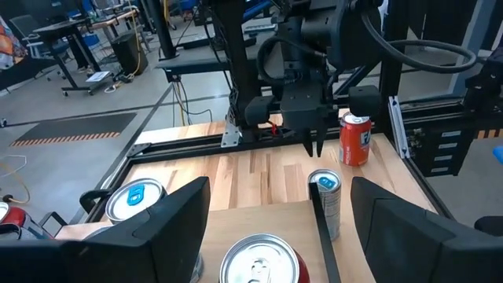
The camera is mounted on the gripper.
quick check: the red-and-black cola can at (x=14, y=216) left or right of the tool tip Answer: Left for the red-and-black cola can at (x=14, y=216).
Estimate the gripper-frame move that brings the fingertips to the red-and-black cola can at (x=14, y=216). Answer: Move the gripper 26.6 centimeters left, 11.0 centimeters down and 12.9 centimeters forward.
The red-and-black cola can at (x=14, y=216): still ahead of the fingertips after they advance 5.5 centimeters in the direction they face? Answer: Yes
